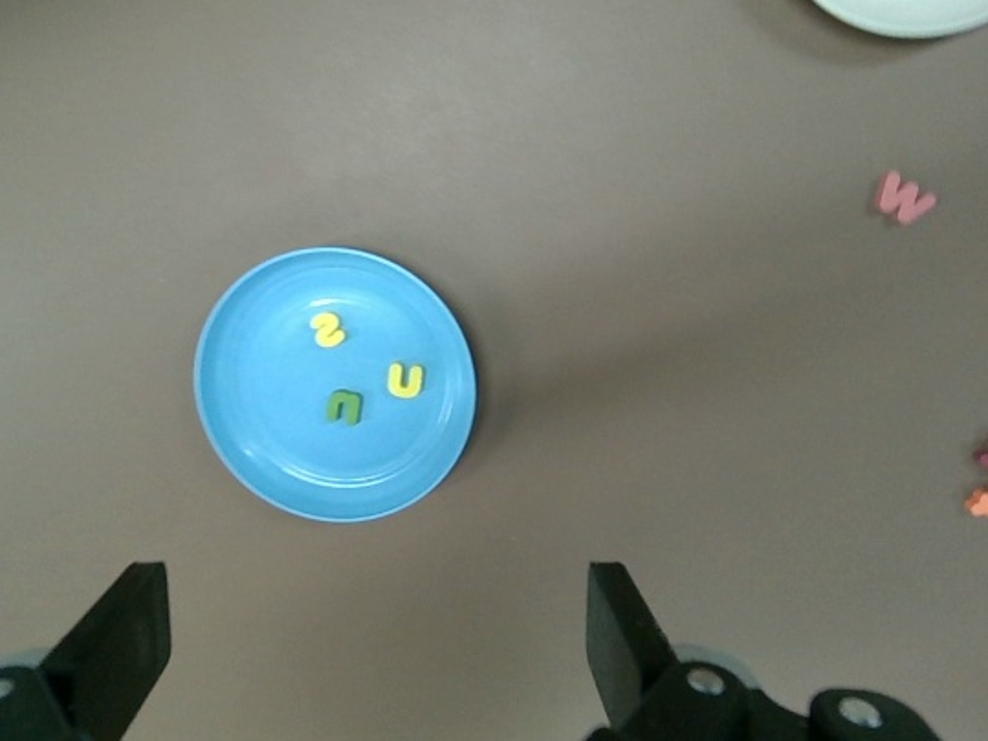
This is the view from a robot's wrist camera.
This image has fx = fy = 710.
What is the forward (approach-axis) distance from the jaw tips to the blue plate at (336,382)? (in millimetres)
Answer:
Approximately 347 mm
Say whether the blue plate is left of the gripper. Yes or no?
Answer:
Yes
